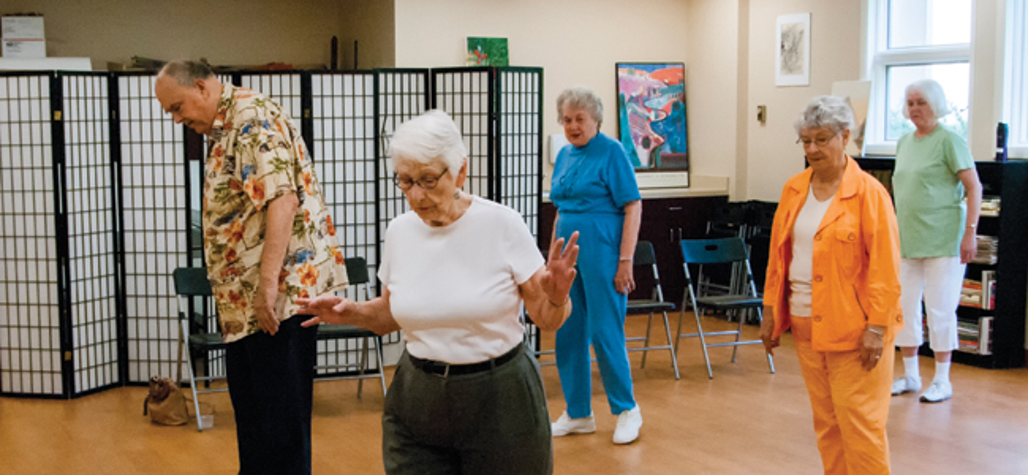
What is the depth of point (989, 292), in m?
6.30
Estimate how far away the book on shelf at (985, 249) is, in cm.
629.7
